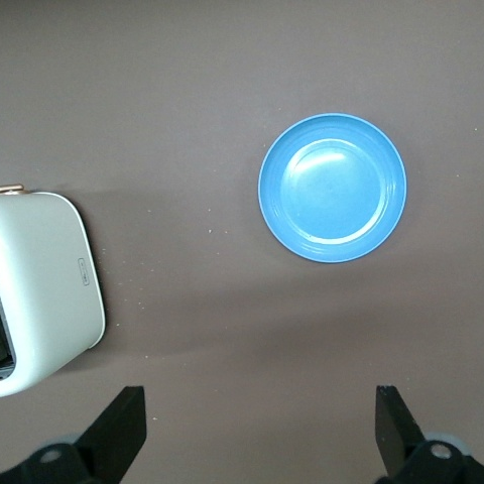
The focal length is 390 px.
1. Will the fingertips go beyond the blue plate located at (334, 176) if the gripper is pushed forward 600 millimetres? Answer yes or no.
yes
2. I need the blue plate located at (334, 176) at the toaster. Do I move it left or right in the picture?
left
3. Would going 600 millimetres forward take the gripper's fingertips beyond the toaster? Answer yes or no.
yes
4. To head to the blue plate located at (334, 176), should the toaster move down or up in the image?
up
